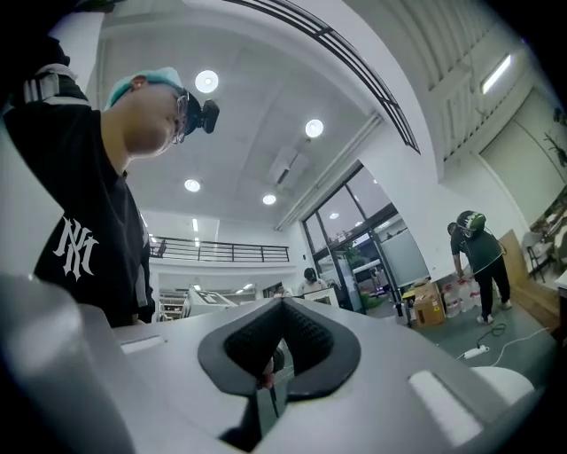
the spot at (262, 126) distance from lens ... 12 ft
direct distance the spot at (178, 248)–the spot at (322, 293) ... 19 ft
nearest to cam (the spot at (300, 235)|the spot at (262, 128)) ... the spot at (262, 128)
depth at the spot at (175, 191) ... 16 ft
